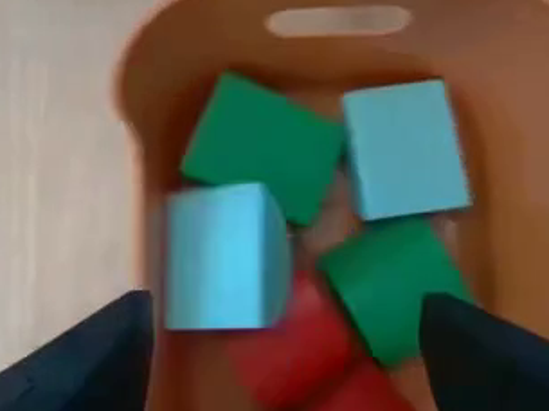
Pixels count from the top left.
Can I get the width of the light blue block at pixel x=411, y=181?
Around 0.029 m, I'd say.

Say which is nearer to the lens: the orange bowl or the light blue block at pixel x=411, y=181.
Closer: the orange bowl

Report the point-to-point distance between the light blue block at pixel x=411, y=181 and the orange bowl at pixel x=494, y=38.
About 0.041 m apart.

